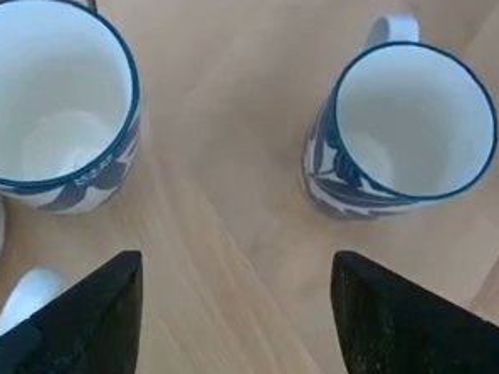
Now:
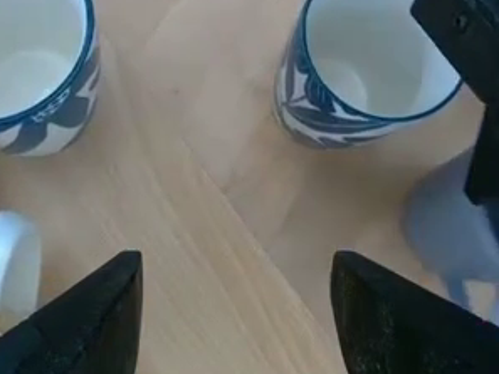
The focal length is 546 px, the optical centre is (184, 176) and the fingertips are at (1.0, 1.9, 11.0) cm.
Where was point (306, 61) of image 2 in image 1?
[336, 137]
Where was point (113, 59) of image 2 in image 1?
[148, 126]
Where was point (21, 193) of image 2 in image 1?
[54, 251]
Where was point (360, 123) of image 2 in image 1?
[387, 199]
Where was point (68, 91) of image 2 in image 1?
[110, 157]
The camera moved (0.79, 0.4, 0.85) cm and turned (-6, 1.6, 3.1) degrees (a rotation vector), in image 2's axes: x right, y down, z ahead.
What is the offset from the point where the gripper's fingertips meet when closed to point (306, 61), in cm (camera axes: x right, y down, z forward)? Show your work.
Match in image 1: (336, 137)
Lens distortion: small
Without the rotation = (336, 137) rotated by (6, -1.6, -3.1) degrees = (318, 72)
Parallax in x = 318 − 306 = 12 px
Pixels from centre = 318 − 184 = 134 px
Depth = (focal length × move right − pixels from centre × move ahead) / parallax = (546 × 0.79 − 134 × 0.85) / 12 = (431.34 − 113.9) / 12 = 317.44 / 12 = 26.5 cm
Right of the camera = (x − centre x) × depth / focal length = (306 − 184) × 26.5 / 546 = 5.9 cm
Down from the camera = (y − centre y) × depth / focal length = (61 − 176) × 26.5 / 546 = -5.6 cm
From the fingertips = (right, down, depth) − fingertips = (5.9, -5.6, 26.5) − (1.0, 1.9, 11.0) = (4.9, -7.5, 15.5) cm
Would the fingertips close on that exact spot? no
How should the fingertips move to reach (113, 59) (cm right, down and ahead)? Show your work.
Match in image 1: (148, 126)
Lens distortion: small
Without the rotation = (148, 126) rotated by (6, -1.6, -3.1) degrees = (128, 70)
Parallax in x = 128 − 113 = 15 px
Pixels from centre = 128 − 184 = -56 px
Depth = (focal length × move right − pixels from centre × move ahead) / parallax = (546 × 0.79 − (-56) × 0.85) / 15 = (431.34 − (-47.6)) / 15 = 478.94 / 15 = 31.9 cm
Right of the camera = (x − centre x) × depth / focal length = (113 − 184) × 31.9 / 546 = -4.1 cm
Down from the camera = (y − centre y) × depth / focal length = (59 − 176) × 31.9 / 546 = -6.8 cm
From the fingertips = (right, down, depth) − fingertips = (-4.1, -6.8, 31.9) − (1.0, 1.9, 11.0) = (-5.1, -8.7, 20.9) cm
Would the fingertips close on that exact spot? no
